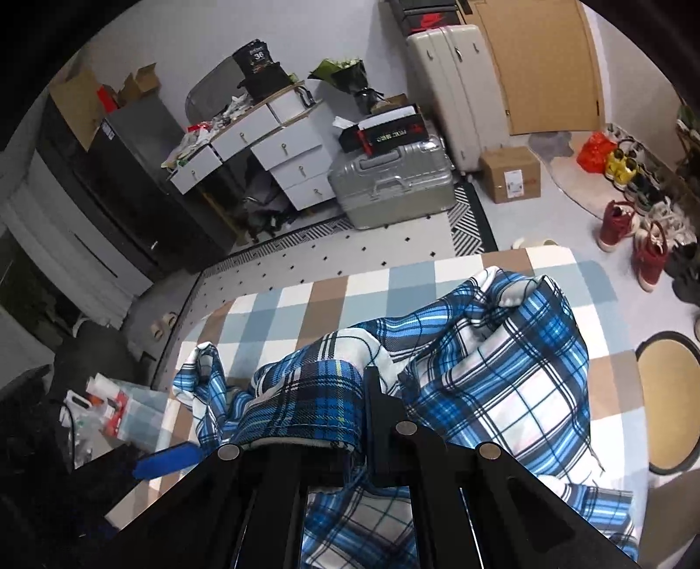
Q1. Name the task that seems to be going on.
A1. Handling or folding a plaid garment

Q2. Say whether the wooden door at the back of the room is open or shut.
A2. The wooden door appears to be shut.

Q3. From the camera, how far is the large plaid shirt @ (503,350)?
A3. It's roughly 0.162 m from the lens.

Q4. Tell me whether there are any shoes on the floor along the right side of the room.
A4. Yes, there are several shoes on the floor along the right side.

